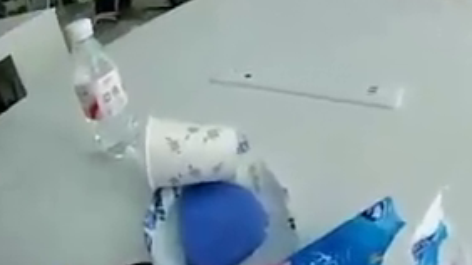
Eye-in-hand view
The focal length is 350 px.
<question>narrower than 8.1 centimetres, the paper cup?</question>
<answer>yep</answer>
<question>Whats the length of the paper cup
Use cm. A rough figure will do. Leave out the unit.</question>
<answer>9</answer>
